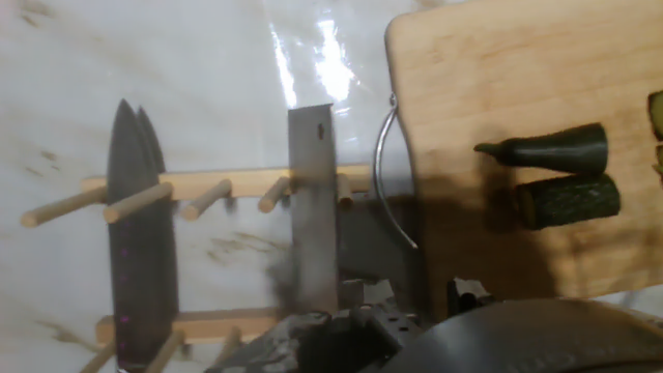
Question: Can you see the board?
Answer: Yes

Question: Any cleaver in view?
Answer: Yes

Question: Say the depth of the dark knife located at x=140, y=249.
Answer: About 330mm

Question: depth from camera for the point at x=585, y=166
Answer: About 322mm

